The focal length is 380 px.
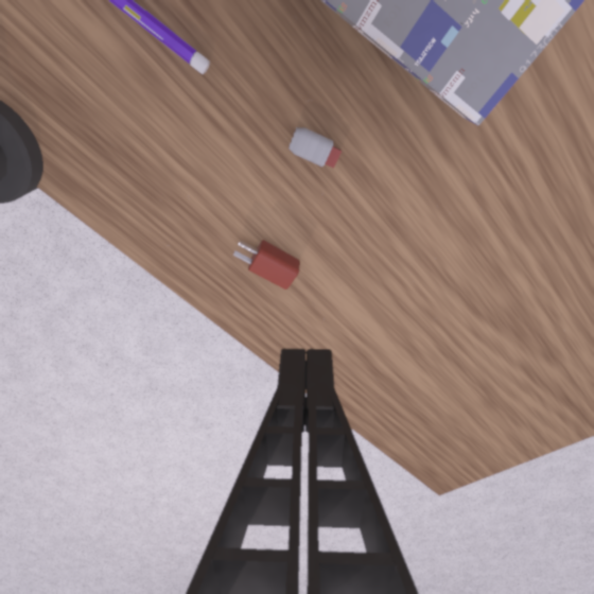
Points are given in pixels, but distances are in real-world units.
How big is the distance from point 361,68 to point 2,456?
210.7cm

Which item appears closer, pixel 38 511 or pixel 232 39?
pixel 232 39

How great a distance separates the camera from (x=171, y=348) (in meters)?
1.264

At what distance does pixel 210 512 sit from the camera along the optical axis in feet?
6.149

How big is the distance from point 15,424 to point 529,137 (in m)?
1.916

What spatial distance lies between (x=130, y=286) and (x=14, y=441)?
41.41 inches

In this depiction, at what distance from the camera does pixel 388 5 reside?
24.1 centimetres

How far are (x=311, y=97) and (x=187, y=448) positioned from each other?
1.577 metres

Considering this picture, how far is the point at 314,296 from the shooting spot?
40.2 cm

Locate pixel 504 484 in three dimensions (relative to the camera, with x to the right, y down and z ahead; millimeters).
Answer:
(913, 824, 1655)

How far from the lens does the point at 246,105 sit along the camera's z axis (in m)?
0.301

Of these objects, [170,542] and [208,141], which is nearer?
[208,141]

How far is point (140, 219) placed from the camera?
0.359 metres

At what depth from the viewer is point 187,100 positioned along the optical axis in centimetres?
30.1

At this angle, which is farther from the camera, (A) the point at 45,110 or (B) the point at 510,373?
(B) the point at 510,373

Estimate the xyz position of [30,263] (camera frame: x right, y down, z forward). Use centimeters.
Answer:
(-77.7, -9.7, 109.4)

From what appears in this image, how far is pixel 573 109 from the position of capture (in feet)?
0.971

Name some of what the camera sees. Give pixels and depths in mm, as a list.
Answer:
- plug [314,147]: 304 mm
- pencil [162,34]: 269 mm
